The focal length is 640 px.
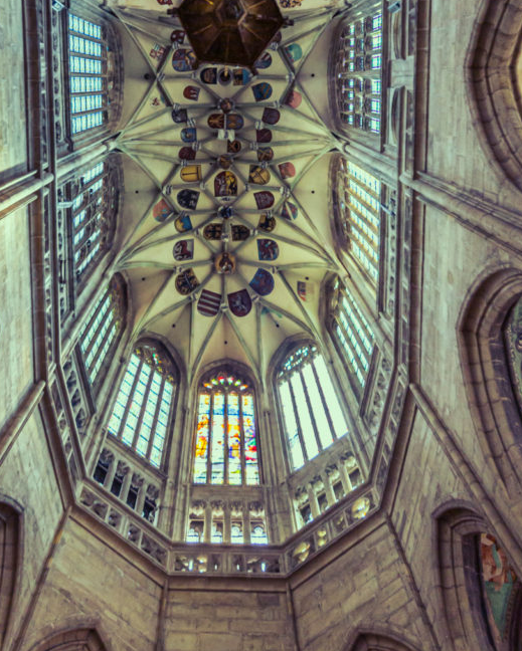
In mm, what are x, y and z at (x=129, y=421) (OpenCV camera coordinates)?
(-3570, 2556, 17540)

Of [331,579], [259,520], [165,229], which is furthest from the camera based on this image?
[165,229]

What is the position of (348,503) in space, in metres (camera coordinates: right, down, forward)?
(1.82, 3.72, 14.22)

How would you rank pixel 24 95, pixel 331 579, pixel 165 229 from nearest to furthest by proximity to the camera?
pixel 24 95 < pixel 331 579 < pixel 165 229

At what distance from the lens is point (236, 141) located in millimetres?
21316

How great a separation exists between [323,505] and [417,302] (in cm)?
635

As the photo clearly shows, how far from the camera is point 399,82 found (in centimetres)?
1205

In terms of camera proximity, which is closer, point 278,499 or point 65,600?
point 65,600

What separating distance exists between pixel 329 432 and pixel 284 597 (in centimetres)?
494

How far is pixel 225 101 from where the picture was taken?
20.6 m

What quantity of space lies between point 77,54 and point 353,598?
12679mm

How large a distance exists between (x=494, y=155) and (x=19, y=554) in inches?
366

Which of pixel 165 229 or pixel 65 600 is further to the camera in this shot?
pixel 165 229

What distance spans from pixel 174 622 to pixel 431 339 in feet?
24.1

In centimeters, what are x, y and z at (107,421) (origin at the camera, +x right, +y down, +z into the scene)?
(-379, 233, 1593)

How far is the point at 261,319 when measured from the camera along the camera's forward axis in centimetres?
2251

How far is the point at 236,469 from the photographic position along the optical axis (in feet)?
58.9

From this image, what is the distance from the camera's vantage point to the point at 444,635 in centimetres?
1022

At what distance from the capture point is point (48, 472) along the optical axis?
11875mm

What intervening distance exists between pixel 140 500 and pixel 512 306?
10030mm

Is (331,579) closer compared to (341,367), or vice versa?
(331,579)

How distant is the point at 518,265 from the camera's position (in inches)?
302

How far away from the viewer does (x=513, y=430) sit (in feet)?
29.4
